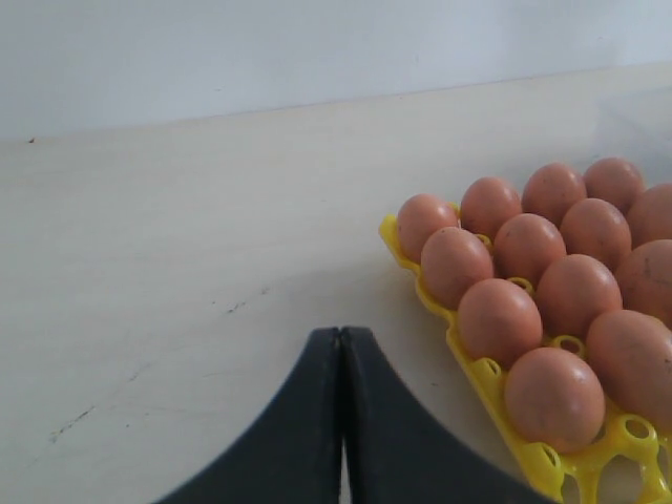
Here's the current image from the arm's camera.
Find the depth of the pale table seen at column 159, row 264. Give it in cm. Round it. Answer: 41 centimetres
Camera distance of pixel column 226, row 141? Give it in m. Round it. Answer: 0.60 metres
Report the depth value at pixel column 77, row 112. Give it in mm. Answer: 625 millimetres
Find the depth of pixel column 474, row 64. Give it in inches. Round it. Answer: 28 inches
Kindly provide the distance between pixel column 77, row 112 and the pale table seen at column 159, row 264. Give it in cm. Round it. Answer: 32 centimetres
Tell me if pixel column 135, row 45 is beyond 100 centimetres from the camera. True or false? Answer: false
